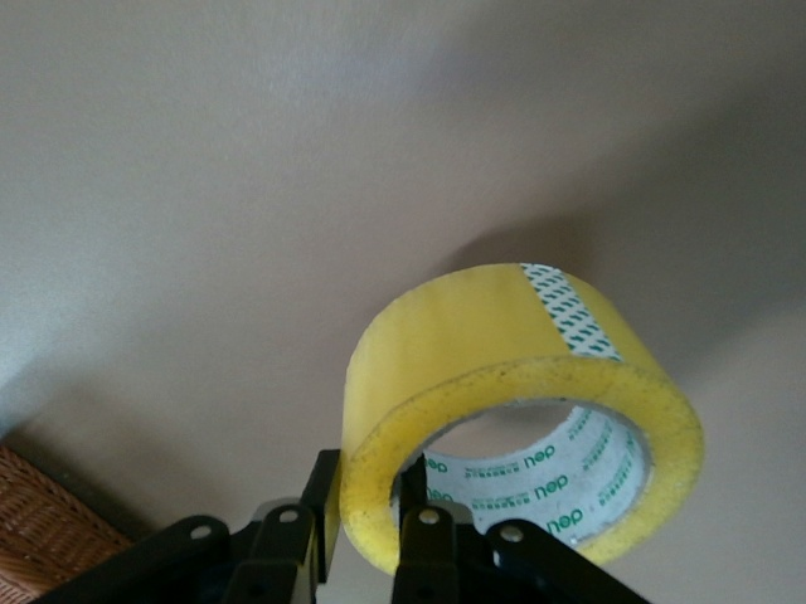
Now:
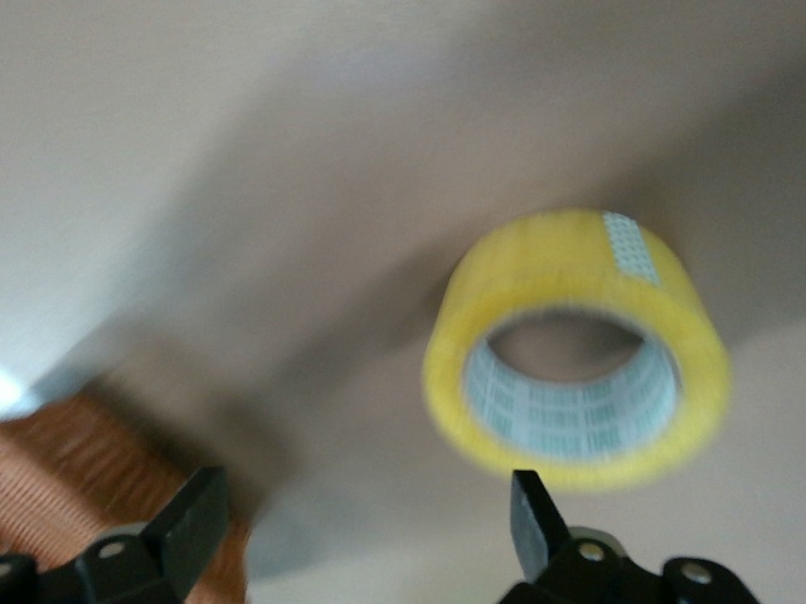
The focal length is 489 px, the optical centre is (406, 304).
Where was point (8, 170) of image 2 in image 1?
out of view
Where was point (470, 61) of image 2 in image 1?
[359, 126]
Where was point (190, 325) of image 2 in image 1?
[111, 372]
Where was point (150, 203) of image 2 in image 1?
[64, 253]
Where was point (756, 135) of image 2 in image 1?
[619, 196]
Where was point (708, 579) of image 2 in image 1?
on the gripper
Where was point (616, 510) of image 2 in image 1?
hidden
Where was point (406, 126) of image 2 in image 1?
[305, 184]
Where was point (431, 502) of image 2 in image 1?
hidden
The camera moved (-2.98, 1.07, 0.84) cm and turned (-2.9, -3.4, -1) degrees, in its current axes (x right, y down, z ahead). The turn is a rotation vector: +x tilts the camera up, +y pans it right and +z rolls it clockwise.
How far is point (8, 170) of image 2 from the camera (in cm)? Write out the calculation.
Same point in image 1: out of view, so can't triangulate
Estimated depth ≈ 27.2 cm
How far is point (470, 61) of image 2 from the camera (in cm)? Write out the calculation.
Same point in image 1: (359, 126)
Lens distortion: small
Corrected for the turn = (359, 126) rotated by (2.9, 3.4, 1) degrees = (391, 98)
Parallax in x = 391 - 470 = -79 px
Pixels from centre = 391 - 406 = -15 px
Depth = (focal length × move right - pixels from centre × move ahead) / parallax = (489 × (-2.98) - (-15) × 0.84) / (-79) = (-1457.22 - (-12.6)) / (-79) = -1444.62 / (-79) = 18.3 cm
